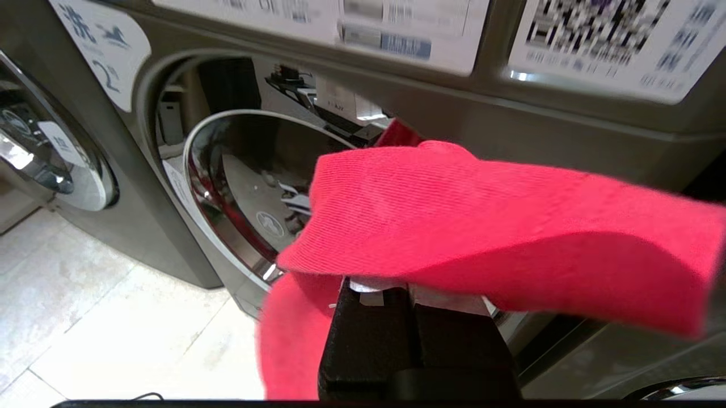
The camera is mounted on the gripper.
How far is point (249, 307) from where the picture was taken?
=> Approximately 95 centimetres.
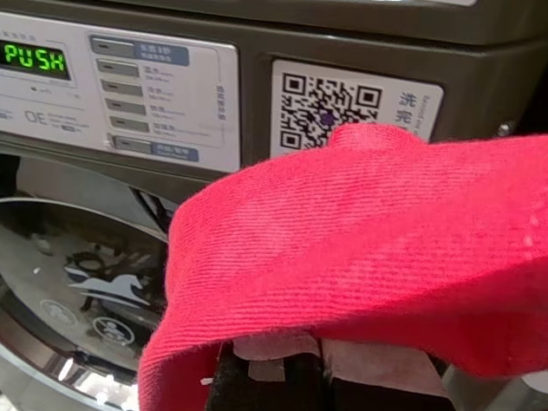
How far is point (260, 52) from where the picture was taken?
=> Approximately 33 centimetres.
